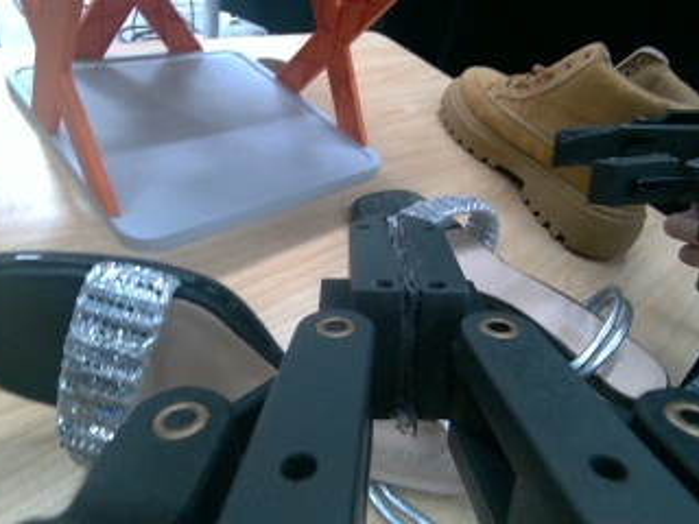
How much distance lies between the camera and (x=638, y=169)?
232 mm

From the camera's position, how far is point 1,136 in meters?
0.365

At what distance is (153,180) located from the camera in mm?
355

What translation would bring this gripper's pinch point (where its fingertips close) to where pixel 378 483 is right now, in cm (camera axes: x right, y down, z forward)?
(0.3, 11.0, 12.7)

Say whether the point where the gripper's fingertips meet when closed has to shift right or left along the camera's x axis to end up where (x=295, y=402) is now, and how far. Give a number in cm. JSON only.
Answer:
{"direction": "left", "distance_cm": 1.9}

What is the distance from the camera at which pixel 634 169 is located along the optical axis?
0.232 meters

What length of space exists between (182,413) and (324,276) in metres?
0.275

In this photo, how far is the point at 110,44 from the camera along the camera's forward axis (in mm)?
457

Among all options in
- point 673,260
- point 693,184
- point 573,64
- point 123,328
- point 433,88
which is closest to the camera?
point 123,328

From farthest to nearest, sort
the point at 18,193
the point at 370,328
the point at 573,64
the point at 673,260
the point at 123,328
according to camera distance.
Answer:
1. the point at 673,260
2. the point at 573,64
3. the point at 18,193
4. the point at 123,328
5. the point at 370,328

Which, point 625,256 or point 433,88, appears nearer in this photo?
point 625,256

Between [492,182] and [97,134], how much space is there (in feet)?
1.201

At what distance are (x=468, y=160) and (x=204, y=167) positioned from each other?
0.915 ft

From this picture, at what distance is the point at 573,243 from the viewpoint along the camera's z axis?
42.4 cm

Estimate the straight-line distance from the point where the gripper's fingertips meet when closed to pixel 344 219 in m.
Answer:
0.280

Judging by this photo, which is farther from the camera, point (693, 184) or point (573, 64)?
point (573, 64)

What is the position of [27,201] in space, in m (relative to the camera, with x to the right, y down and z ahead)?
(-0.218, -0.041, 0.324)

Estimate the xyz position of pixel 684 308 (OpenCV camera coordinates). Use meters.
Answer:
(0.296, 0.041, 0.408)

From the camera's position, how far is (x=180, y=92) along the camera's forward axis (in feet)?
1.492

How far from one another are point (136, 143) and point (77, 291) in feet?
0.874

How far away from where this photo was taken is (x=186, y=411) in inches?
2.47

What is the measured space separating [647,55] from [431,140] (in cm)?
21.2

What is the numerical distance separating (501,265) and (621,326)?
4.63 inches

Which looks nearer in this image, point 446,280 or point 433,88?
point 446,280

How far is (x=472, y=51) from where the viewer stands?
1450 millimetres

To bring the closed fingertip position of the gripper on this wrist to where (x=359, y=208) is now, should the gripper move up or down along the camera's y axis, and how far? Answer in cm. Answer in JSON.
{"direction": "up", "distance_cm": 4.4}

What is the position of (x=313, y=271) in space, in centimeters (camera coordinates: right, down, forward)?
(-2.5, 0.7, 33.8)
